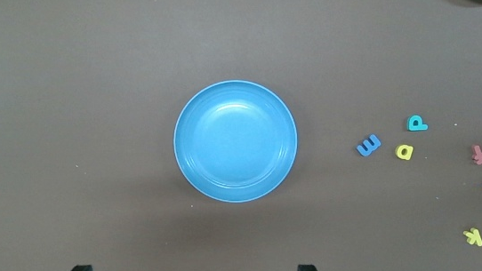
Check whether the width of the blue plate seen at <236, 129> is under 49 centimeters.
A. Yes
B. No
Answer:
A
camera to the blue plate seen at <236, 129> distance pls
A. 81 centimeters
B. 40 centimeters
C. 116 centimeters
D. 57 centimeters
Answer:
D
